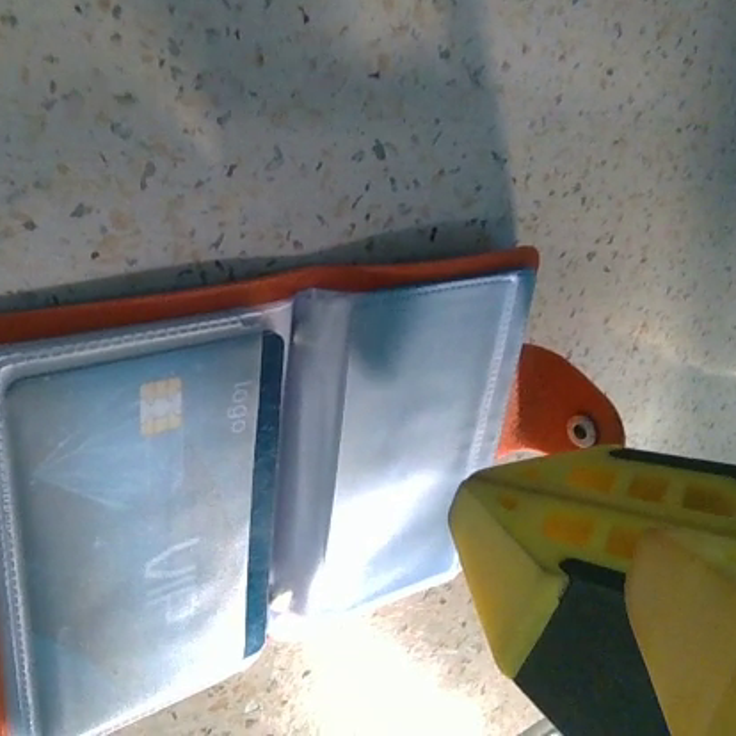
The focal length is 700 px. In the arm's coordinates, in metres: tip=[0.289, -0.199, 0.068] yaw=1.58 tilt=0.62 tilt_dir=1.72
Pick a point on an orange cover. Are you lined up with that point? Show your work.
Orange cover: pixel (552, 390)
Where the gripper would land, going straight down: (145, 420)
Offset right in the picture ≈ 0.120 m
Offset up in the picture ≈ -0.030 m (measured parallel to the ground, though from here the point appears above the landing spot)
Picture right, in the arm's axes = (cos(yaw), sin(yaw)) = (cos(1.58), sin(1.58)) = (-0.009, 1.000)
Picture up, in the arm's axes = (-sin(yaw), cos(yaw)) = (-1.000, -0.009)
Move = offset right * picture right + offset up * picture up = 0.120 * (-0.009, 1.000) + (-0.030) * (-1.000, -0.009) = (0.029, 0.120) m
New position = tip + move = (0.289, -0.199) + (0.029, 0.120) = (0.318, -0.079) m
Distance to move = sqrt(0.029^2 + 0.120^2) = 0.123 m
Lined up (within 0.02 m)? 0.123 >= 0.02, so no
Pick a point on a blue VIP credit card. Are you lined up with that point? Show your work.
Blue VIP credit card: pixel (141, 456)
Where the gripper would land, going straight down: (145, 420)
Offset right in the picture ≈ -0.002 m
Offset up in the picture ≈ -0.007 m
Picture right, in the arm's axes = (cos(yaw), sin(yaw)) = (cos(1.58), sin(1.58)) = (-0.009, 1.000)
Picture up, in the arm's axes = (-sin(yaw), cos(yaw)) = (-1.000, -0.009)
Move = offset right * picture right + offset up * picture up = -0.002 * (-0.009, 1.000) + (-0.007) * (-1.000, -0.009) = (0.007, -0.002) m
New position = tip + move = (0.289, -0.199) + (0.007, -0.002) = (0.296, -0.201) m
Distance to move = sqrt(0.007^2 + (-0.002)^2) = 0.007 m
Lined up (within 0.02 m)? 0.007 < 0.02, so yes
